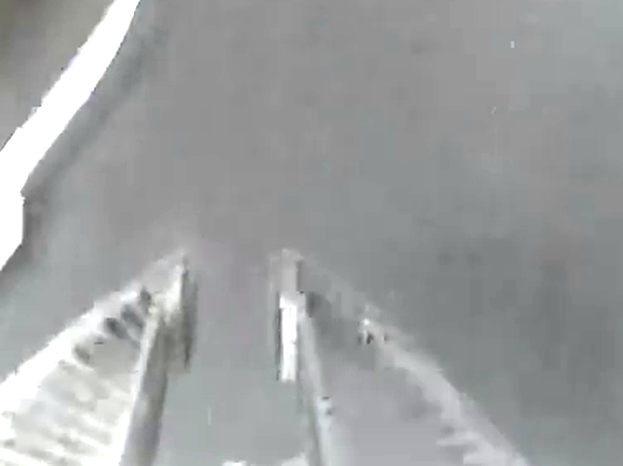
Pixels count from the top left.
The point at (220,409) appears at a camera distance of nine inches.
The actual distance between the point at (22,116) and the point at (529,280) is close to seven inches.
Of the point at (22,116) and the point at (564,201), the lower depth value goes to the point at (22,116).
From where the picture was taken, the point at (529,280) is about ten inches away.
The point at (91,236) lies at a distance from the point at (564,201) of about six inches.
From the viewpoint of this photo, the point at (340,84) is ten inches away.
